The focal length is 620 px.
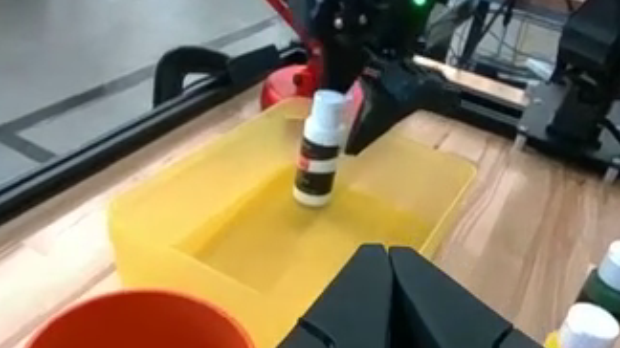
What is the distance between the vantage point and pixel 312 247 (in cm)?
49.9

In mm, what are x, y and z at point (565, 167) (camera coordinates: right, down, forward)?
(293, -8, 700)

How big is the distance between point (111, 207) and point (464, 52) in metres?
2.676

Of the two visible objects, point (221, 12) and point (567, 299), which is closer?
point (567, 299)

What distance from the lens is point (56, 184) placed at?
503 mm

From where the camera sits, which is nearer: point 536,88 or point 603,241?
point 603,241

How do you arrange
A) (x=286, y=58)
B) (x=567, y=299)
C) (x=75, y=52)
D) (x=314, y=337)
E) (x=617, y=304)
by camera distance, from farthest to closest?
1. (x=75, y=52)
2. (x=286, y=58)
3. (x=567, y=299)
4. (x=617, y=304)
5. (x=314, y=337)

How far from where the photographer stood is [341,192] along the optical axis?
1.895 feet

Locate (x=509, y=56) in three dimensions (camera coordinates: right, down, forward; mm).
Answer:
(1004, -589, 3079)

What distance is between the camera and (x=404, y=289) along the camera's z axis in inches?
3.36

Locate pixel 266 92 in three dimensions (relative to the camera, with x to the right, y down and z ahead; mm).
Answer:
(-47, -90, 689)

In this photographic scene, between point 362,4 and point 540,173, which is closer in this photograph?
point 362,4

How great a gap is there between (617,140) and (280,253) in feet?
1.532

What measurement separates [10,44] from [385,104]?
2686mm

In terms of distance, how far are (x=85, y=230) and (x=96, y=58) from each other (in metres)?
2.494

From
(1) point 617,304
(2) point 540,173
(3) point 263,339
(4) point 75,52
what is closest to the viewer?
(3) point 263,339

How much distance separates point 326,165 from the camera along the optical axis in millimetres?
523

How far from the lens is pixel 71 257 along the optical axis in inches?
17.52

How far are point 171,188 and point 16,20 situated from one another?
293.7cm

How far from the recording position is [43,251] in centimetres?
44.4

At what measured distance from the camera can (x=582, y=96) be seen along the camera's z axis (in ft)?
2.294

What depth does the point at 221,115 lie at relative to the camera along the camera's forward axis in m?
0.670

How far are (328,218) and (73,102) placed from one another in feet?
6.888
